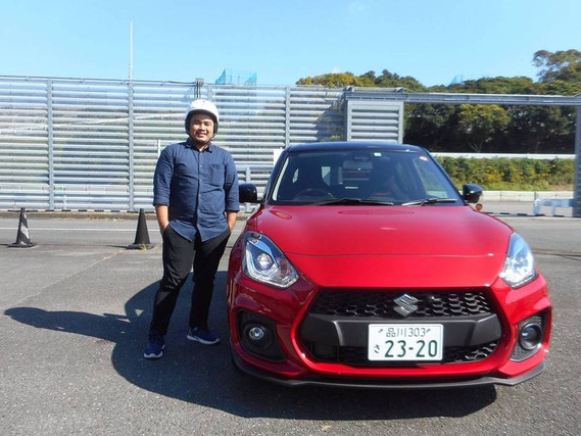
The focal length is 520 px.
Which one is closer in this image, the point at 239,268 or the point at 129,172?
the point at 239,268

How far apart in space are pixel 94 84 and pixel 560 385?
49.7 feet

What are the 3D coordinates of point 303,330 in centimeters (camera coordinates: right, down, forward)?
(7, 56, 262)

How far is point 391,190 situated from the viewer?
3961mm

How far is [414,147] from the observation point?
472 cm

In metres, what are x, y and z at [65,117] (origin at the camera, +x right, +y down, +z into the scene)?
(-6.71, -2.99, 15.57)

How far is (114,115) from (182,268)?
520 inches

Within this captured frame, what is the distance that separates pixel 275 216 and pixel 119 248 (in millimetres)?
6142

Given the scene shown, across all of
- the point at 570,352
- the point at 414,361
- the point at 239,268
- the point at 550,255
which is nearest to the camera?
the point at 414,361

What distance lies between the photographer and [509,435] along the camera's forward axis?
259cm

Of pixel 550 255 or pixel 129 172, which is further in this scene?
pixel 129 172

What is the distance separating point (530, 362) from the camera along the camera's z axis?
108 inches

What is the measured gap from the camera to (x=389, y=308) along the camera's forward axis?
103 inches

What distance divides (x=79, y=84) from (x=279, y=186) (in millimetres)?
13362

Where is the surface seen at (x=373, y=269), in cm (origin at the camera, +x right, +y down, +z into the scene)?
(42, 26, 267)

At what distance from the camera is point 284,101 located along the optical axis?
619 inches

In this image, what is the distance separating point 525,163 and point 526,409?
122 ft

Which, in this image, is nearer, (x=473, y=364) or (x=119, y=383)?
(x=473, y=364)

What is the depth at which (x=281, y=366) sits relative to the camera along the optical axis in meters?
2.70

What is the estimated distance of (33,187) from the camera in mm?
15734

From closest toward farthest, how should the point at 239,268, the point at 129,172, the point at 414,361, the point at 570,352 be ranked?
the point at 414,361
the point at 239,268
the point at 570,352
the point at 129,172

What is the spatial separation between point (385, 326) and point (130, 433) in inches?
54.4

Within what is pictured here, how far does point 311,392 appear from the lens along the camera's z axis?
310 centimetres
